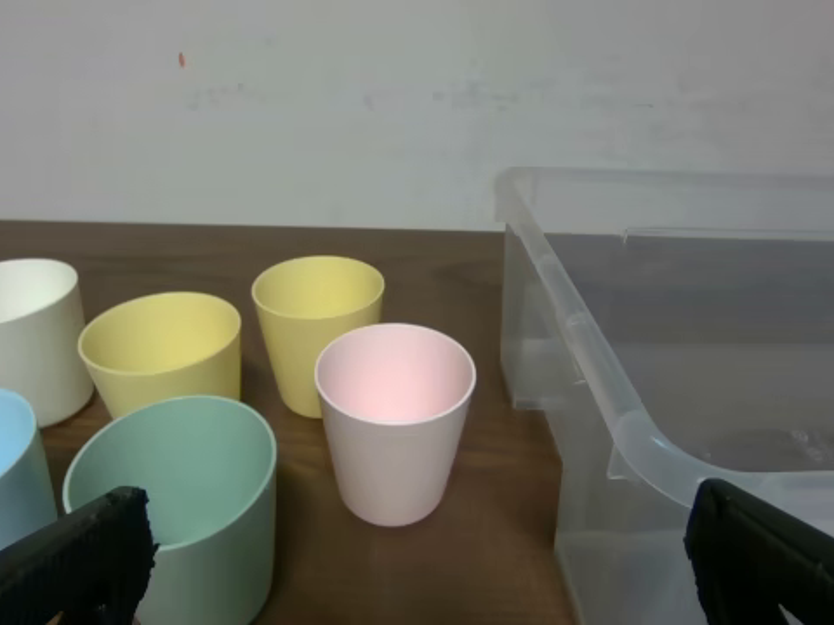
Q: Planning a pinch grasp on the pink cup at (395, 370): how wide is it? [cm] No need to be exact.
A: 6 cm
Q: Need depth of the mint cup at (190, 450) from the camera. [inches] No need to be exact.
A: 10 in
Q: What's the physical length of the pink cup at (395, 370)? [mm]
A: 101 mm
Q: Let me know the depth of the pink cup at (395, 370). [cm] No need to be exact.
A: 30 cm
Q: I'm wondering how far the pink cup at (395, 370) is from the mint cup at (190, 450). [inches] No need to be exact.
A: 4 in
